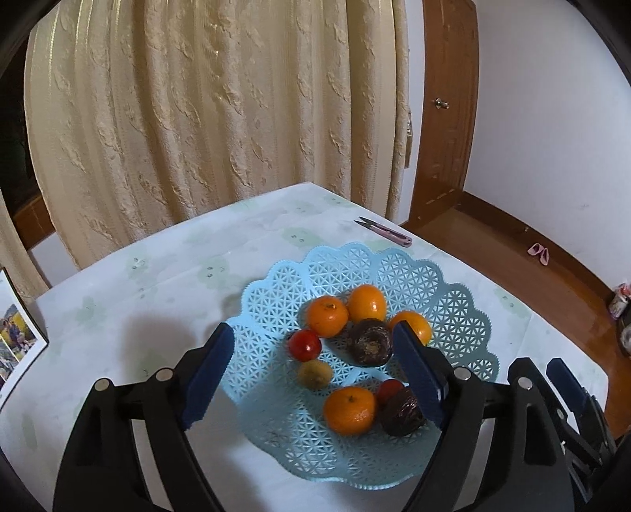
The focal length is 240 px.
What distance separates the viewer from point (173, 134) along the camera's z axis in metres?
0.396

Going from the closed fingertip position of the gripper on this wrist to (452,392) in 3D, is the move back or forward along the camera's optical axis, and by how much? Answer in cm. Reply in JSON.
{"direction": "back", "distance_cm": 6.8}

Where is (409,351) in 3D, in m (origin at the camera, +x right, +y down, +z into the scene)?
(0.040, 0.037, 0.089)

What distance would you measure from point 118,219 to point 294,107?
21.75 inches

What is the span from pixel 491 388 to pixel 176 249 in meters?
0.401

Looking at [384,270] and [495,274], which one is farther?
[495,274]

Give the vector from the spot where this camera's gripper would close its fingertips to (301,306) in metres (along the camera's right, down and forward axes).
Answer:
(-0.011, 0.010, 0.101)

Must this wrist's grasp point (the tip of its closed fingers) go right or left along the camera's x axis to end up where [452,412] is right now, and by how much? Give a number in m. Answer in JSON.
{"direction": "right", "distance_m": 0.042}

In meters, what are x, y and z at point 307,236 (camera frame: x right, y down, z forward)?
(-0.008, -0.035, 0.358)

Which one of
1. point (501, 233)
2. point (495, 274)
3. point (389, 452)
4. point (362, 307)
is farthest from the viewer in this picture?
point (501, 233)

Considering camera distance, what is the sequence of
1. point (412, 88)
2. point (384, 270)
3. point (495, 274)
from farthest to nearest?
point (495, 274), point (412, 88), point (384, 270)

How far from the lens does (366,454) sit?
0.117 metres

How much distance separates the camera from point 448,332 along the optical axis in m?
0.190

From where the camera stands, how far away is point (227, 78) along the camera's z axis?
1.304 feet

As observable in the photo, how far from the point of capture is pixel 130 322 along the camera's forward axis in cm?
23.1

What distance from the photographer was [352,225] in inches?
14.96

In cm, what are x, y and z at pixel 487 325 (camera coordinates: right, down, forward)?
(14.2, 5.3, 15.5)

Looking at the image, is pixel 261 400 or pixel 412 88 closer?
pixel 261 400

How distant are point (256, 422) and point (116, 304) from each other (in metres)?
0.273

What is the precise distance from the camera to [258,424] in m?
0.123

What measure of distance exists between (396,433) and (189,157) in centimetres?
69.2

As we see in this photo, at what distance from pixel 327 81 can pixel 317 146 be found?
0.217 meters

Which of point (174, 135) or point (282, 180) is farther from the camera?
point (282, 180)

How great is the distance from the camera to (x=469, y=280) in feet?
0.893

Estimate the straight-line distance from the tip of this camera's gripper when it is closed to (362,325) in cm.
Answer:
7.4

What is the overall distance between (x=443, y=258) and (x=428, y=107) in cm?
126.1

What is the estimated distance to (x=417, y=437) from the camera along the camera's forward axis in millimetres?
121
